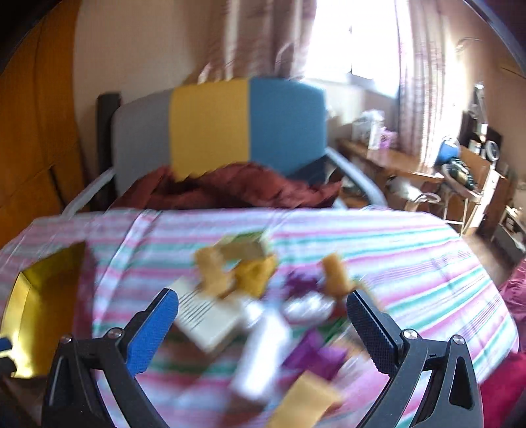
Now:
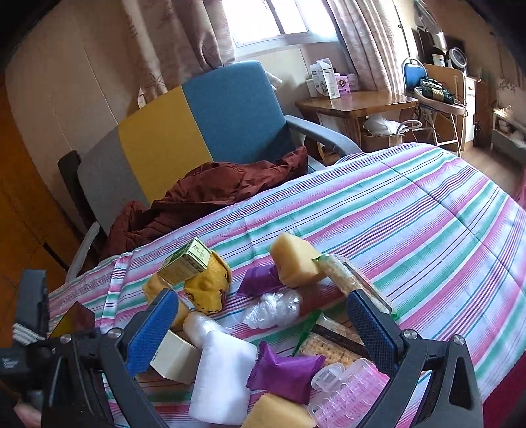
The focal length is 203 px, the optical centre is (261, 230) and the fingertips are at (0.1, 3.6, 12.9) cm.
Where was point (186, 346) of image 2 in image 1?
[232, 323]
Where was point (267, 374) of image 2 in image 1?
[307, 356]
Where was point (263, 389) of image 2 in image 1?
[302, 369]
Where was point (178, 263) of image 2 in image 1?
[244, 245]
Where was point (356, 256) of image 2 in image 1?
[372, 288]
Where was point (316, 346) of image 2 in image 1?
[343, 341]
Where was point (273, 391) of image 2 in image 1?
[311, 370]
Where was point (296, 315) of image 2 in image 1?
[327, 317]
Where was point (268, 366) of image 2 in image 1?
[308, 351]
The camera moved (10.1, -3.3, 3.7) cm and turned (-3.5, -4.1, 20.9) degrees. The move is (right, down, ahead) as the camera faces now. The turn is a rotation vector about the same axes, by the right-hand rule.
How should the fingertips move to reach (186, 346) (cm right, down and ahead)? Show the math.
In image 1: (232, 323)
Lens distortion: too large to triangulate
Estimated depth ≈ 18.5 cm
Right of the camera ≈ -8.3 cm
Down from the camera ≈ 12.7 cm
From the fingertips = (right, down, depth) − fingertips = (-8.3, 12.7, 18.5) − (0.1, 3.6, 12.9) = (-8.4, 9.1, 5.6) cm
Between the fingers? no
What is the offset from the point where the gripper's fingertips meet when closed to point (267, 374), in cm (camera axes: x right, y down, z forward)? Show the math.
In image 1: (307, 356)
Lens distortion: too large to triangulate
Estimated depth ≈ 15.0 cm
Right of the camera ≈ 0.5 cm
Down from the camera ≈ 12.9 cm
From the fingertips = (right, down, depth) − fingertips = (0.5, 12.9, 15.0) − (0.1, 3.6, 12.9) = (0.4, 9.3, 2.1) cm
Between the fingers? no
